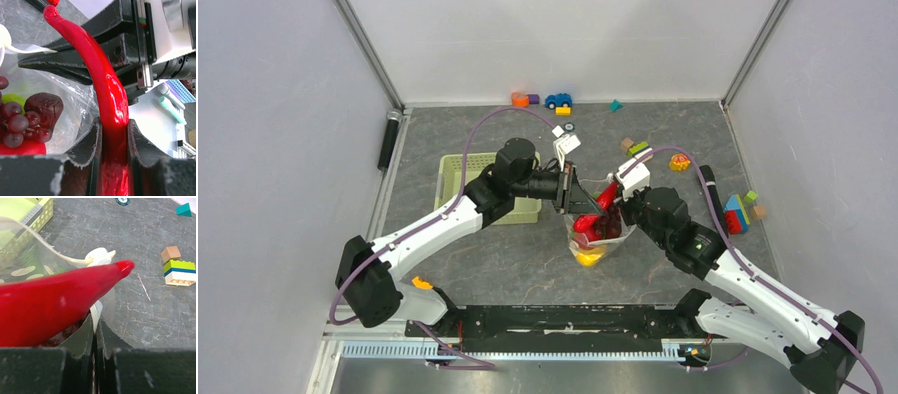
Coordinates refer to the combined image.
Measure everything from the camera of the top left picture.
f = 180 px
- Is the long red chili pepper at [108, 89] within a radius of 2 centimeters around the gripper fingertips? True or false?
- false
